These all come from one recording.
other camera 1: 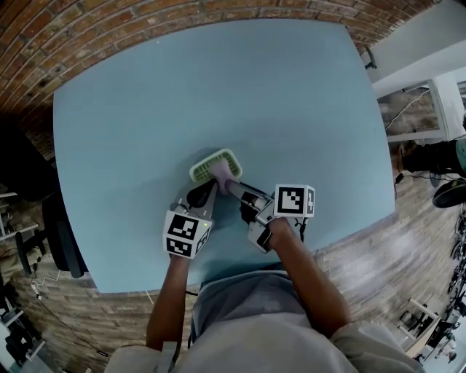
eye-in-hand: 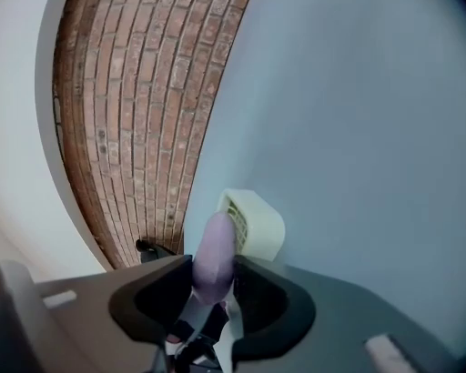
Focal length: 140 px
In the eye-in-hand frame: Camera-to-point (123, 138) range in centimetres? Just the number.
43.5
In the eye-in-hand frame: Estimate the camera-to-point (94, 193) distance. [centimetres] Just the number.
52.2
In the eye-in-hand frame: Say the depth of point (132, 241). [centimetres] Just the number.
81.9
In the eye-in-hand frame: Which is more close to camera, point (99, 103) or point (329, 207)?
point (329, 207)
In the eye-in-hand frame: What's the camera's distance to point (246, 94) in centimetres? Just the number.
24.0
